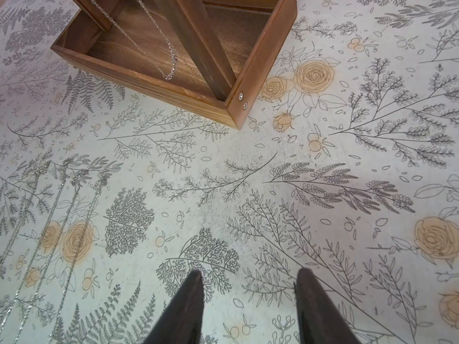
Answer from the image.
Looking at the image, is the brown wooden jewelry display stand at (225, 18) situated on the gripper's left or right?
The answer is left.

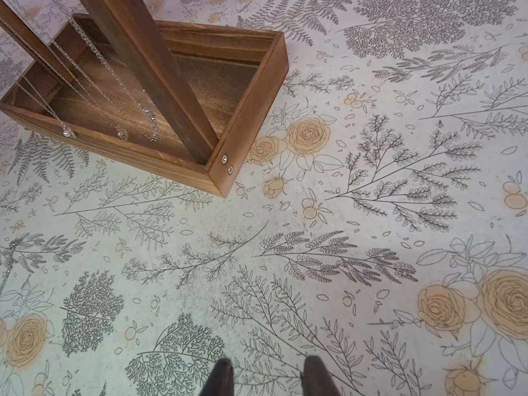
Looking at the image, is the brown wooden jewelry display stand at (204, 74) situated on the gripper's left or right?
The answer is left.

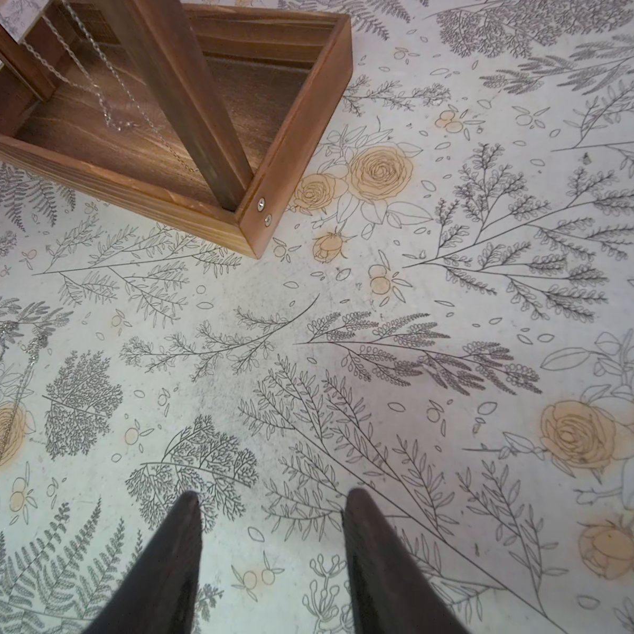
Looking at the image, is the brown wooden jewelry display stand at (235, 77) situated on the gripper's left or right?
The answer is left.

